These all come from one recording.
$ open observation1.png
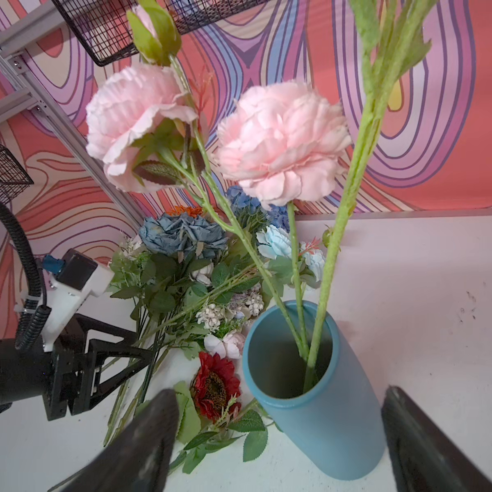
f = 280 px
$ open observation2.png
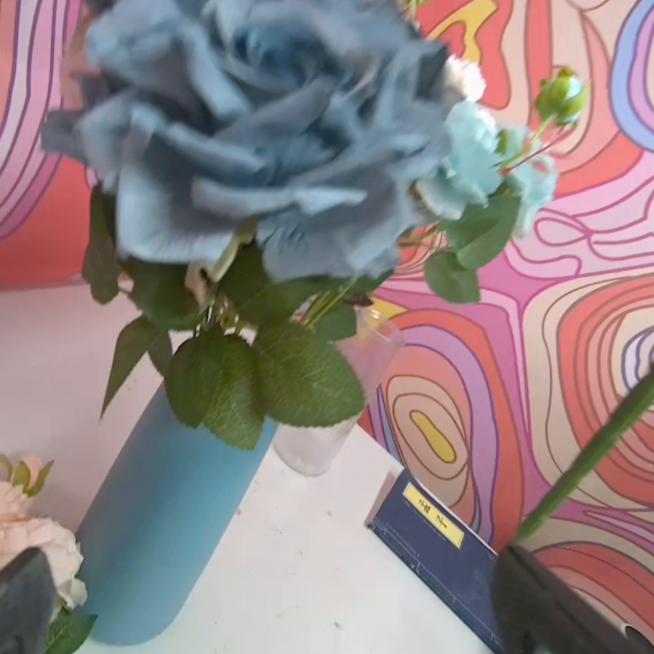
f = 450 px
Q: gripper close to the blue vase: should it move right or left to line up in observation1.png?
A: right
